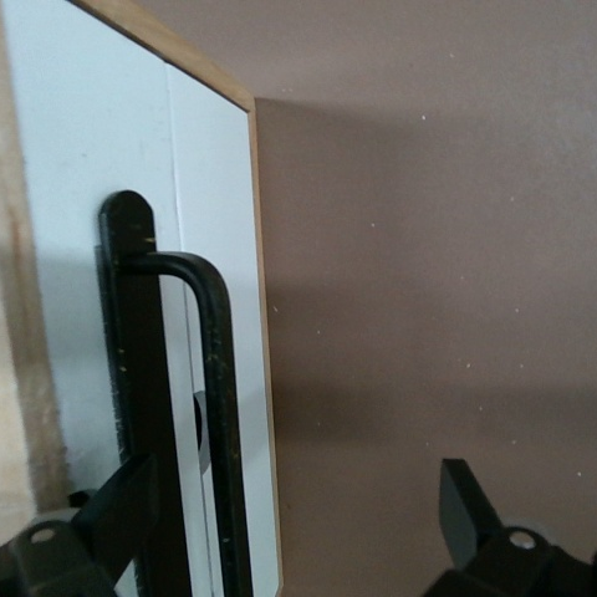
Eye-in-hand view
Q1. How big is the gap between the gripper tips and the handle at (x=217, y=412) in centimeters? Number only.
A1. 3.8

